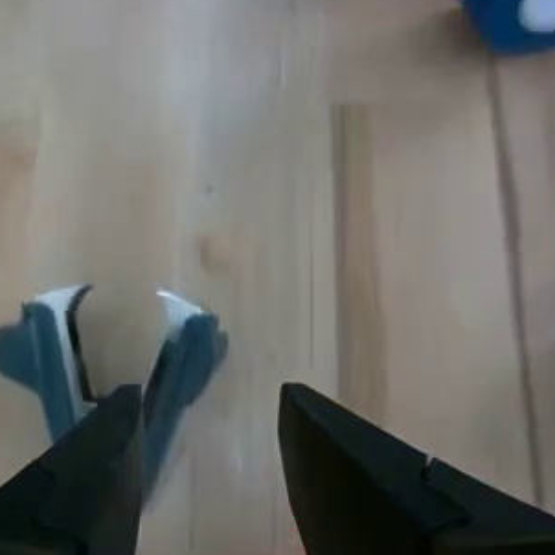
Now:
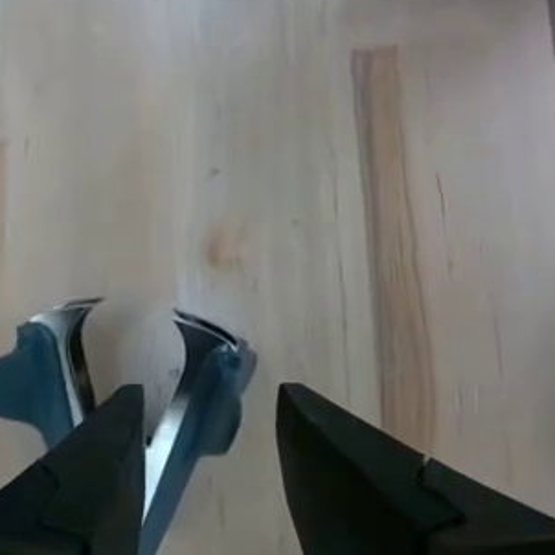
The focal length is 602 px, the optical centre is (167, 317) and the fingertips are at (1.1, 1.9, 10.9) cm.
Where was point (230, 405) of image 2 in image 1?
[209, 366]
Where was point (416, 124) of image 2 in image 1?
[381, 168]
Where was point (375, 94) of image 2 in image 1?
[350, 141]
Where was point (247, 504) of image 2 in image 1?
[215, 459]
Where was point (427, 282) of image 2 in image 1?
[383, 293]
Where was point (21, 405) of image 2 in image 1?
[21, 370]
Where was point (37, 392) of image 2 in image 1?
[37, 360]
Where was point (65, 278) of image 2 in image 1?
[72, 264]
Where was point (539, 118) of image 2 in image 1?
[479, 175]
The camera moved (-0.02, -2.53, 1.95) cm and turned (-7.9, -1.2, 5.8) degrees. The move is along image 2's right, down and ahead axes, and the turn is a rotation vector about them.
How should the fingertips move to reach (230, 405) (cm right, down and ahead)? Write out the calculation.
In image 1: (209, 366)
Lens distortion: small
With the camera's turn undone = (209, 366) rotated by (7.9, 1.2, -5.8) degrees = (222, 278)
Disparity in y = 278 - 405 = -127 px
Pixels from centre = 278 - 317 = -39 px
Depth = (focal length * move down - pixels from centre * move ahead) / disparity = (602 * (-2.53) - (-39) * 1.95) / (-127) = (-1523.06 - (-76.05)) / (-127) = -1447.01 / (-127) = 11.4 cm
Right of the camera = (x - centre x) * depth / focal length = (230 - 167) * 11.4 / 602 = 1.2 cm
Down from the camera = (y - centre y) * depth / focal length = (405 - 317) * 11.4 / 602 = 1.7 cm
Offset = (right, down, depth) - fingertips = (1.2, 1.7, 11.4) - (1.1, 1.9, 10.9) = (0.1, -0.2, 0.5) cm
Between the fingers? yes
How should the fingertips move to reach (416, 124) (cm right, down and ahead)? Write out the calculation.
In image 1: (381, 168)
Lens distortion: small
With the camera's turn undone = (381, 168) rotated by (7.9, 1.2, -5.8) degrees = (385, 52)
Disparity in y = 52 - 124 = -72 px
Pixels from centre = 52 - 317 = -265 px
Depth = (focal length * move down - pixels from centre * move ahead) / disparity = (602 * (-2.53) - (-265) * 1.95) / (-72) = (-1523.06 - (-516.75)) / (-72) = -1006.31 / (-72) = 14.0 cm
Right of the camera = (x - centre x) * depth / focal length = (416 - 167) * 14.0 / 602 = 5.8 cm
Down from the camera = (y - centre y) * depth / focal length = (124 - 317) * 14.0 / 602 = -4.5 cm
Offset = (right, down, depth) - fingertips = (5.8, -4.5, 14.0) - (1.1, 1.9, 10.9) = (4.7, -6.4, 3.1) cm
Between the fingers? no
